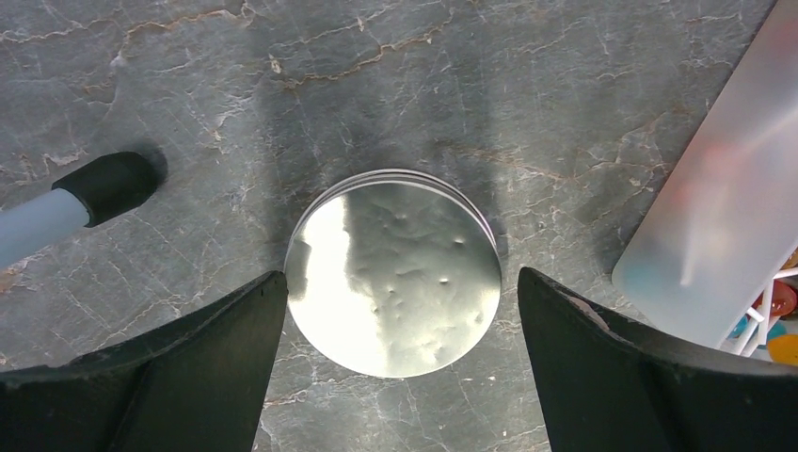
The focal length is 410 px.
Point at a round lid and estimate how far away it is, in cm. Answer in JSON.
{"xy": [393, 247], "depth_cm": 14.9}
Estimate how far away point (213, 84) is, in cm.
14.1
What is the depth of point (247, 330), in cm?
11.3
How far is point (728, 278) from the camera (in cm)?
11.2
